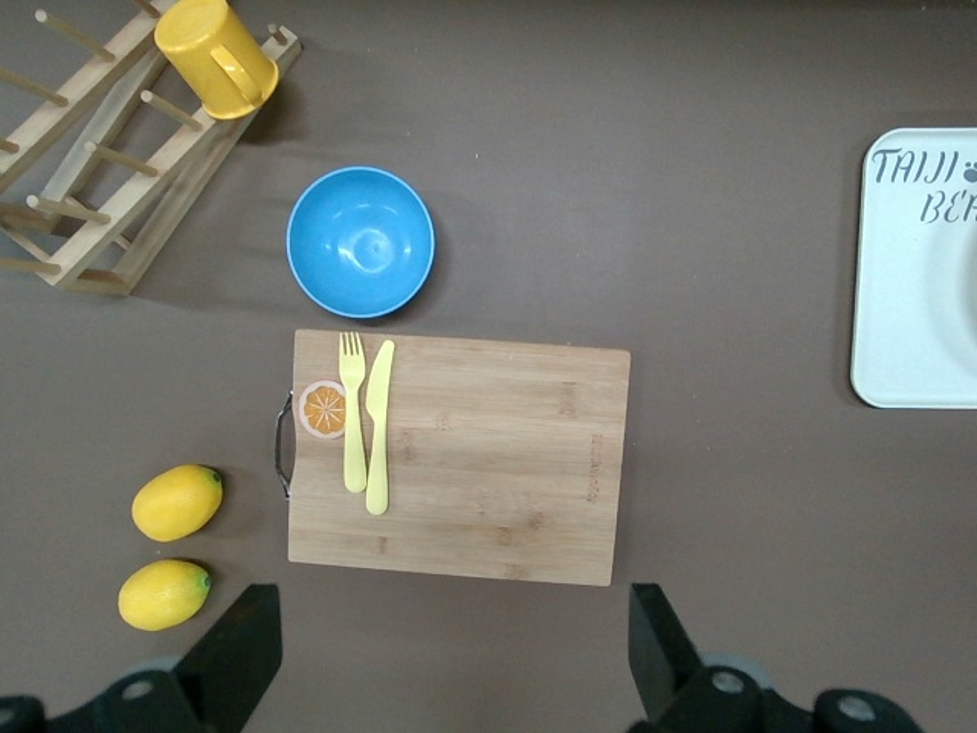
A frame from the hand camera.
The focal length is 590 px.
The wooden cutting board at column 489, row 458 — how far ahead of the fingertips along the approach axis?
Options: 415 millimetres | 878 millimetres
415 millimetres
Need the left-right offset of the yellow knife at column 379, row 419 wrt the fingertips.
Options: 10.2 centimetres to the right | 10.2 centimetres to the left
10.2 centimetres to the left
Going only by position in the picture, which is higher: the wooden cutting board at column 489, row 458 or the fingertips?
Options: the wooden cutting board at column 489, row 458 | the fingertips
the wooden cutting board at column 489, row 458
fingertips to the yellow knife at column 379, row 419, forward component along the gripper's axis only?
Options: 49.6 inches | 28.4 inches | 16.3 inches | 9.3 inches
16.3 inches
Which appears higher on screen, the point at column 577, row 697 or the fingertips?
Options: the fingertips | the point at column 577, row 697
the fingertips
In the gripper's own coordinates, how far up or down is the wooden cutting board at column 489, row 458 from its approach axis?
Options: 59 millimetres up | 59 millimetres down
59 millimetres down
